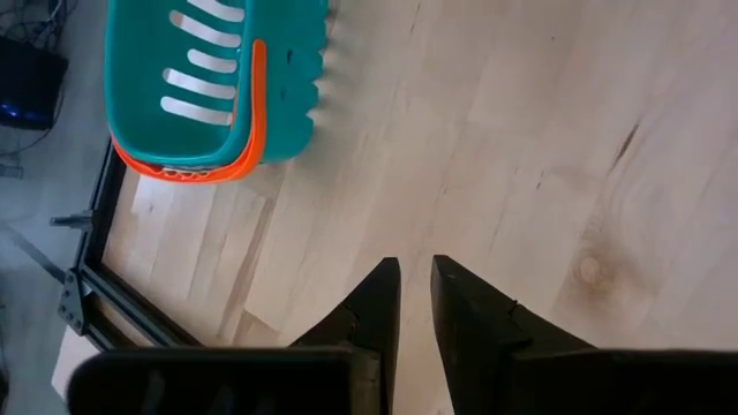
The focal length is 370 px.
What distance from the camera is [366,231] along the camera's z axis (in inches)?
11.66

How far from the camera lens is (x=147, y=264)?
0.422 metres

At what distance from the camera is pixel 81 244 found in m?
0.451

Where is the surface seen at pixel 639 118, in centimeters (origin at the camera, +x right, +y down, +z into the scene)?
(15.7, -5.5, 21.7)

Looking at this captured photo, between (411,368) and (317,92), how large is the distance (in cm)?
23.2

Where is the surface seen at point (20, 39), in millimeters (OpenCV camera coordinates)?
(-2118, -1031, 2229)

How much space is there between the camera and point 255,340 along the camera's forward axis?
0.343 meters

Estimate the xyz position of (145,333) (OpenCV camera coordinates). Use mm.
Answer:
(-237, 128, 387)

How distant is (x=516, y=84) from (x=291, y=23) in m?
0.162

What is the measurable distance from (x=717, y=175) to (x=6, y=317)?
355.3 centimetres

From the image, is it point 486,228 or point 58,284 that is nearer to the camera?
point 486,228

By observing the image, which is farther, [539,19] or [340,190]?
[340,190]

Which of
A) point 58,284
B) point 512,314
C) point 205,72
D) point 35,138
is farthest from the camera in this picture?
point 35,138

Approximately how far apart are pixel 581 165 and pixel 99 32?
2749mm

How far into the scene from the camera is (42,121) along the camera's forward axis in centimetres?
228.0

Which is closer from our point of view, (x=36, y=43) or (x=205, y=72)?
(x=205, y=72)

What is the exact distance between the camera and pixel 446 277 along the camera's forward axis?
8.9cm

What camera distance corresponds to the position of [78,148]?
2.174m

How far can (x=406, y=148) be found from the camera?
0.284m

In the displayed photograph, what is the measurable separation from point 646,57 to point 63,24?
125.26 inches

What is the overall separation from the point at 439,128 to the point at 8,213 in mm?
3412

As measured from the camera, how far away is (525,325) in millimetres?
65

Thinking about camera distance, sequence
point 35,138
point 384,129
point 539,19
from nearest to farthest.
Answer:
point 539,19
point 384,129
point 35,138
